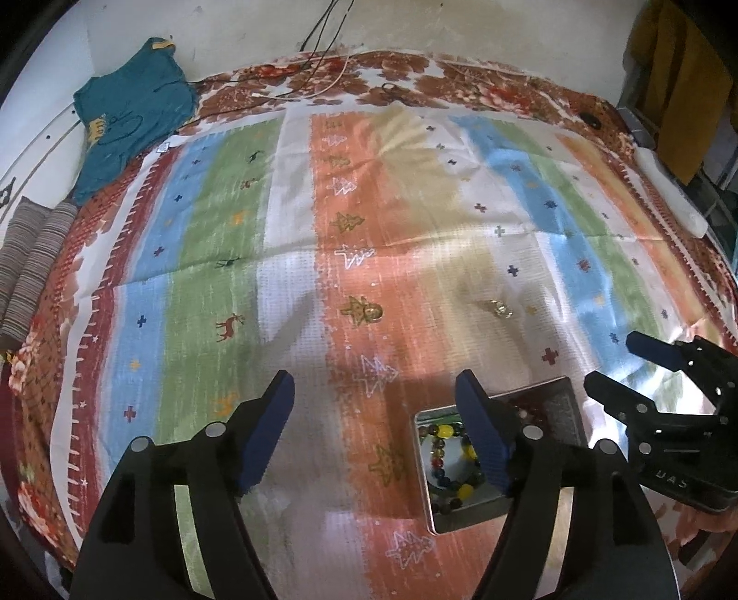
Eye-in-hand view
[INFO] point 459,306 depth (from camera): 295 millimeters
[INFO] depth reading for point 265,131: 454 millimeters
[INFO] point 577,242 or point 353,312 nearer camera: point 353,312
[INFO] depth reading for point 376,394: 242 millimeters
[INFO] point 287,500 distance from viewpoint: 183 millimeters
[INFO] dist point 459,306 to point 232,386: 243 millimeters
